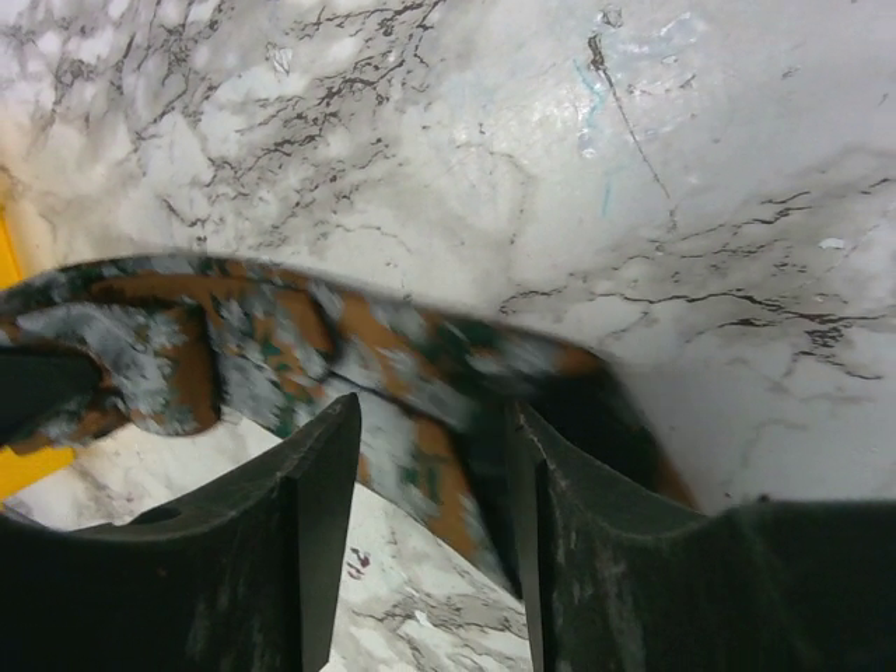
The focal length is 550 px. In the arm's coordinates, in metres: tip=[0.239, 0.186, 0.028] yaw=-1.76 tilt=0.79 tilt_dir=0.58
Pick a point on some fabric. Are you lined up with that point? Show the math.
Fabric: at (188, 335)
Spot straight below the gripper: (463, 391)
Offset right in the image ≈ -0.116 m
Offset up in the image ≈ 0.002 m
Image right, in the arm's axes = (cos(yaw), sin(yaw)) = (cos(-1.76), sin(-1.76)) = (-0.188, -0.982)
Image up, in the arm's axes = (-sin(yaw), cos(yaw)) = (0.982, -0.188)
Move = offset right × image right + offset up × image up = -0.116 × (-0.188, -0.982) + 0.002 × (0.982, -0.188) = (0.024, 0.114) m
Goal = tip + move = (0.239, 0.186) + (0.024, 0.114) = (0.263, 0.300) m
Length of the move = √(0.024² + 0.114²) = 0.116 m
Lined up (within 0.02 m)? 0.116 ≥ 0.02, so no
